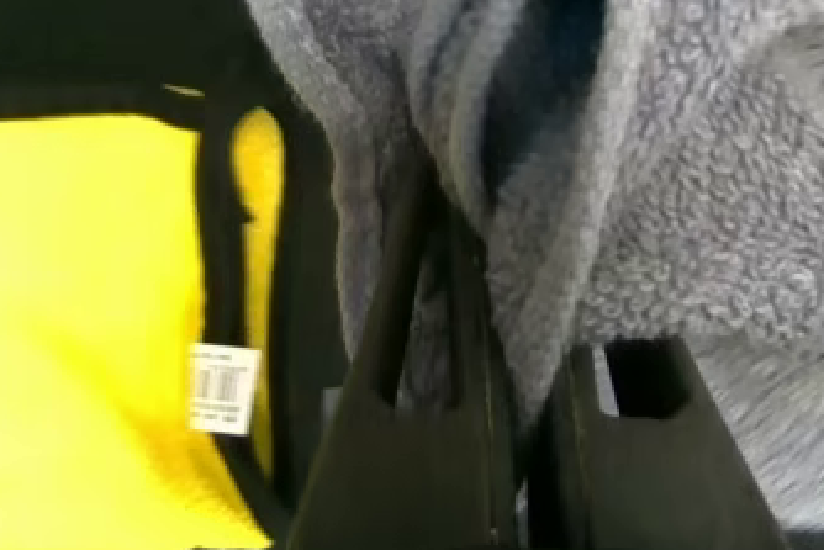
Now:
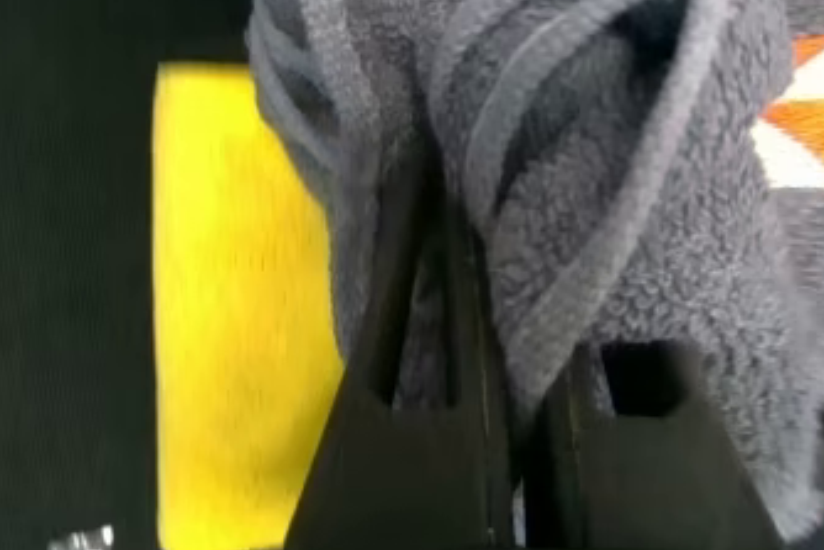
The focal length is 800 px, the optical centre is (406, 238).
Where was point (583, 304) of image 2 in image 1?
moved
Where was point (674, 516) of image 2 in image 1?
on the gripper
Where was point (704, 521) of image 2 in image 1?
on the gripper
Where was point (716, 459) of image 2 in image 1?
on the gripper
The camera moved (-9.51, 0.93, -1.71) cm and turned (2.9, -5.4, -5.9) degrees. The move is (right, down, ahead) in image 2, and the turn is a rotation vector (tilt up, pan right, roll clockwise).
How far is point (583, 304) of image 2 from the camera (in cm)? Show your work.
Match in image 1: it moved, so can't triangulate
Depth by eye ≈ 9.3 cm
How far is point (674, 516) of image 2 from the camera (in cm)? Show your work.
Match in image 1: it moves with the camera, so can't triangulate
Depth by eye ≈ 7.6 cm
